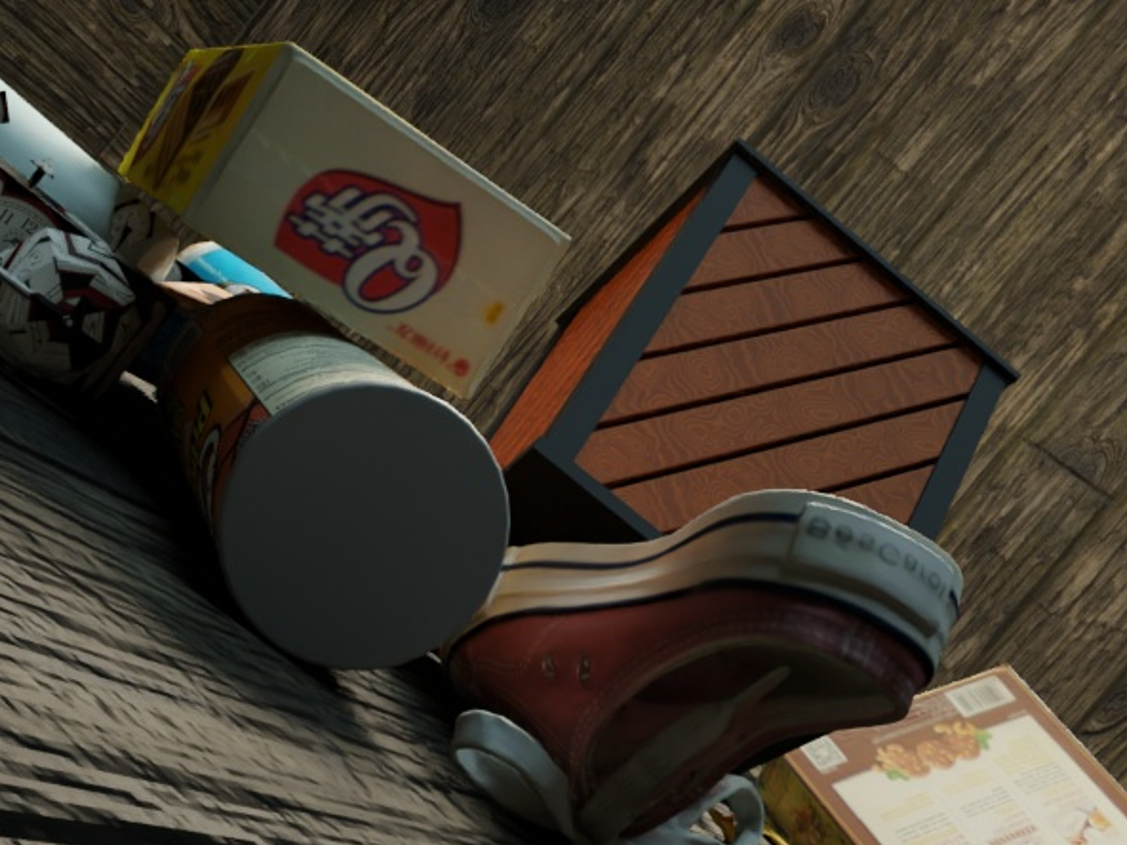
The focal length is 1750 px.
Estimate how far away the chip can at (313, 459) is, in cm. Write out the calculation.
Edges: (308, 309), (308, 664)
Real span across the line of sight ≈ 11.0 cm
Span in the image = 664 - 309 = 355 px
Distance from the camera = focal length * real span / span in the image = 1750 * 11.0 / 355 = 54.2 cm
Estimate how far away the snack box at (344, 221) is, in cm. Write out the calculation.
Edges: (162, 90), (517, 329)
Real span across the line of sight ≈ 15.3 cm
Span in the image = sqrt((517 - 162)^2 + (329 - 90)^2) = 428 px
Distance from the camera = focal length * real span / span in the image = 1750 * 15.3 / 428 = 62.6 cm
